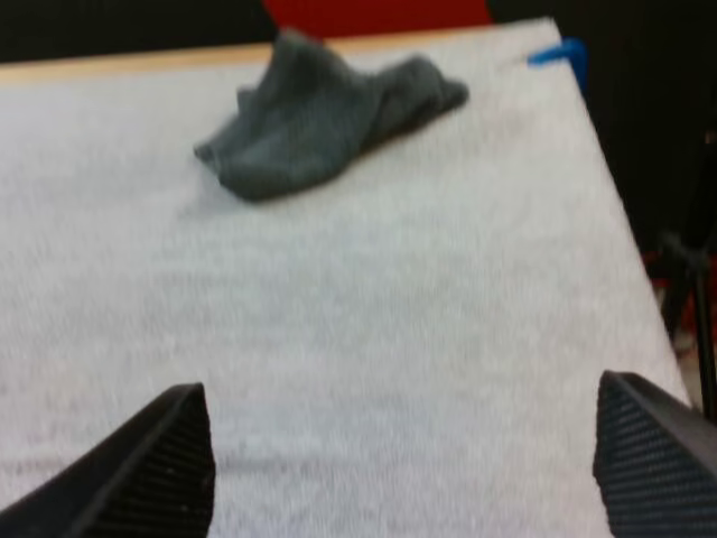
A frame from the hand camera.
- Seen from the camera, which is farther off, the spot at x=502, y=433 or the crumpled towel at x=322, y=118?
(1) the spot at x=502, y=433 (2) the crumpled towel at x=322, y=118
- (2) the crumpled towel at x=322, y=118
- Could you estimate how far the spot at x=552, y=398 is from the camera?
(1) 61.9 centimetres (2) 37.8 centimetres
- (2) 37.8 centimetres
